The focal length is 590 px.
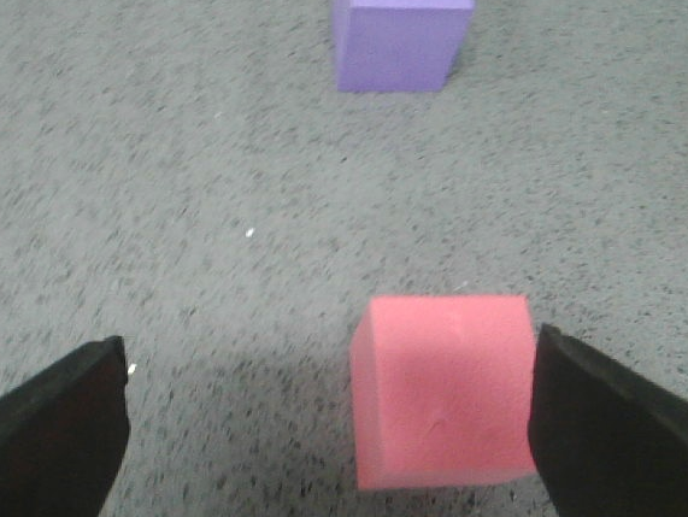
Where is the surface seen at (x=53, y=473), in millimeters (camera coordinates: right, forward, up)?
(-38, 78, -28)

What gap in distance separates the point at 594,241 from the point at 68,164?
0.887 feet

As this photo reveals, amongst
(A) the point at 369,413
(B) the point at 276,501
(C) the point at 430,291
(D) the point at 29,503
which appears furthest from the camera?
(C) the point at 430,291

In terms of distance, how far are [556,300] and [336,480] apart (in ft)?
0.443

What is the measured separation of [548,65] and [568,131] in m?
0.049

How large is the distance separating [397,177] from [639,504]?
0.807ft

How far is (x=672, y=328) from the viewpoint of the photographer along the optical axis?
29.2 centimetres

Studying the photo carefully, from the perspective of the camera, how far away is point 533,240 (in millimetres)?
305

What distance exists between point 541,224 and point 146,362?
8.07 inches

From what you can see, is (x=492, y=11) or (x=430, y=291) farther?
(x=492, y=11)

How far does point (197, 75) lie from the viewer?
1.073 feet

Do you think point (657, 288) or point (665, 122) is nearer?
point (657, 288)

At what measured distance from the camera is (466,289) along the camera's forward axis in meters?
0.289

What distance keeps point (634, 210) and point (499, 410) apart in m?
0.172

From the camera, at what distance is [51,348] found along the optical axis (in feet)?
0.836

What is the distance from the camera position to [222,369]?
10.21 inches

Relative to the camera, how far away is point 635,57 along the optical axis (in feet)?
1.215

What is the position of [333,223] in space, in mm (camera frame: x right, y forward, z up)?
(-5, 296, 18)

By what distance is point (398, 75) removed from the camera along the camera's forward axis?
1.067 feet

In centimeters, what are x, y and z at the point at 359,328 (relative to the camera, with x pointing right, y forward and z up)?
(0.6, 23.9, -2.8)

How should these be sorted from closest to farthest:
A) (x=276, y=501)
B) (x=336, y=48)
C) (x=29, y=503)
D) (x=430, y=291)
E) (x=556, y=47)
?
1. (x=29, y=503)
2. (x=276, y=501)
3. (x=430, y=291)
4. (x=336, y=48)
5. (x=556, y=47)

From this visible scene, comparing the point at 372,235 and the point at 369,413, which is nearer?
the point at 369,413

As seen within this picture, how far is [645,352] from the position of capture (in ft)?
0.937
